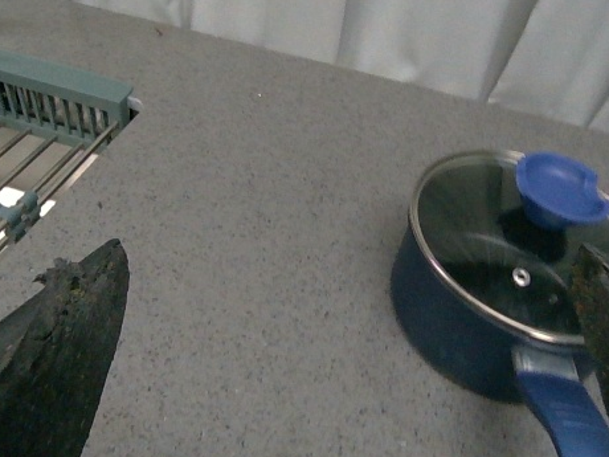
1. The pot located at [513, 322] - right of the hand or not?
Yep
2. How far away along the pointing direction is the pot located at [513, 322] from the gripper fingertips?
Approx. 13.4 cm
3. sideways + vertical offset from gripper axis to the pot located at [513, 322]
Right 11.2 cm, down 15.9 cm
